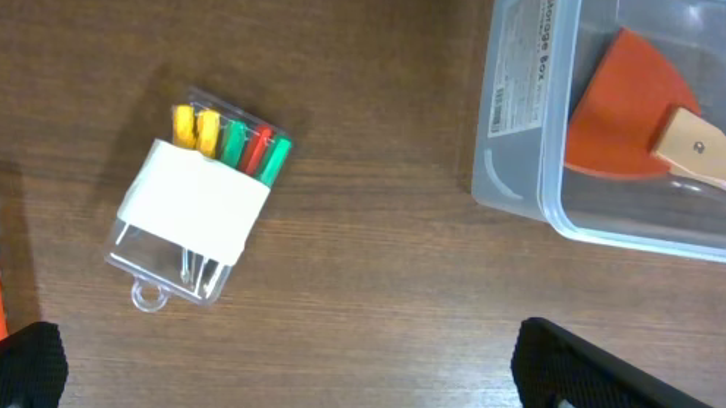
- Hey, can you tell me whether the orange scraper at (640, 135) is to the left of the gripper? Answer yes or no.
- No.
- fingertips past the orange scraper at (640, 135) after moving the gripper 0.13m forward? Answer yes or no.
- No.
